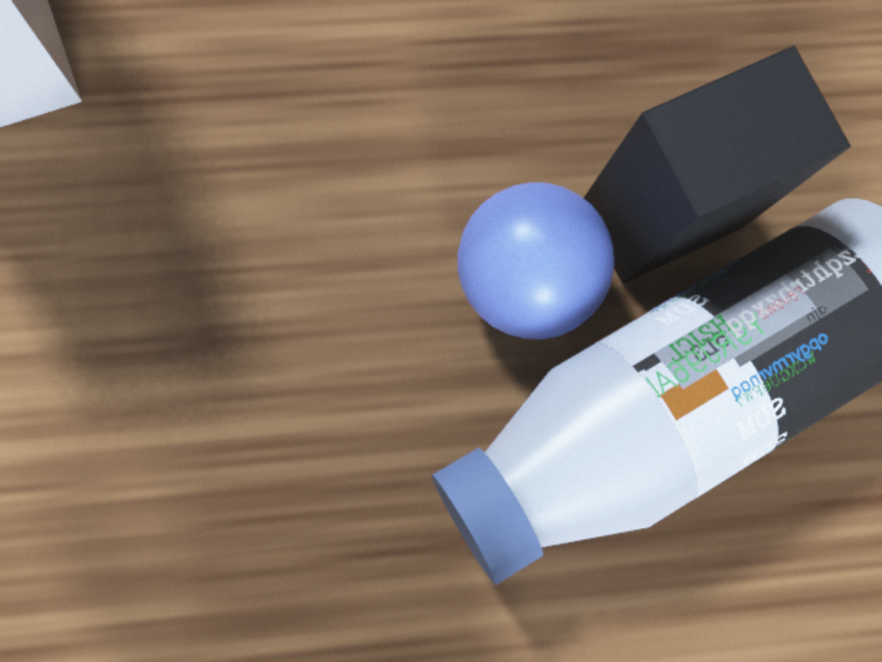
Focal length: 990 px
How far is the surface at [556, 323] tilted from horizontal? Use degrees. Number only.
68

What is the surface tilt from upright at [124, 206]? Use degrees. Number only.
90

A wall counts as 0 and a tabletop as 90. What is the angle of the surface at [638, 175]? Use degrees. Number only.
0

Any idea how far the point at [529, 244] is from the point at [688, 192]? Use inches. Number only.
1.6

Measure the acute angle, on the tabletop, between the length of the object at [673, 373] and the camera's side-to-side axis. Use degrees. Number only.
31

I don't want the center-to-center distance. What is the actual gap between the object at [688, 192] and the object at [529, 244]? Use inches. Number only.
0.2

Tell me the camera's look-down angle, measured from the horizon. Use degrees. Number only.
79

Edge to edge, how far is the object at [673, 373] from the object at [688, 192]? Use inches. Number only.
0.3

